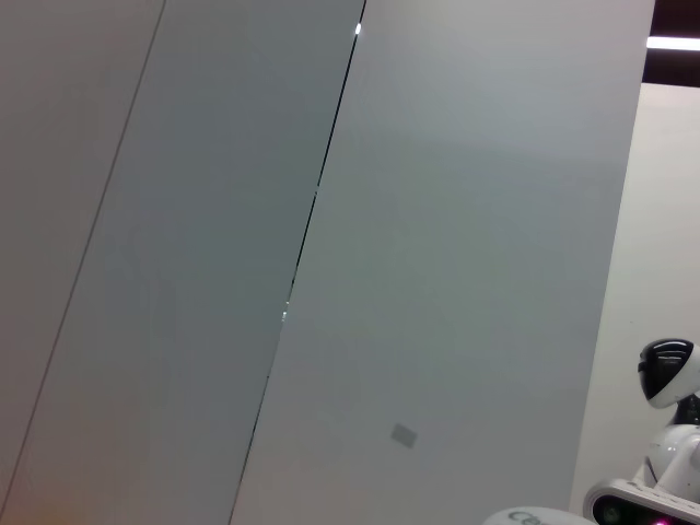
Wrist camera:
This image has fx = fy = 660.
Q: How far into the scene is pixel column 571, row 132, counting from the camera? Report lengths in inches.
A: 34.8 inches
Q: Depth comparison between pixel column 94, row 142 and pixel column 485, row 170: which is farther?
A: Pixel column 485, row 170
Q: Which is nearest the camera out of pixel column 23, row 294 and pixel column 130, row 151?
A: Pixel column 23, row 294
Q: distance camera pixel column 450, row 343
Report lengths in inches.
A: 33.7 inches
Q: Compute the depth of pixel column 305, row 165 in camera coordinates. Report lengths in inches.
A: 35.6 inches
Q: How far is pixel column 571, row 132 from pixel column 450, row 343? Report lengths in inches.
A: 12.7 inches
Q: Distance between pixel column 130, row 151 and pixel column 485, row 170 please
Report lengths in inches.
A: 19.5 inches
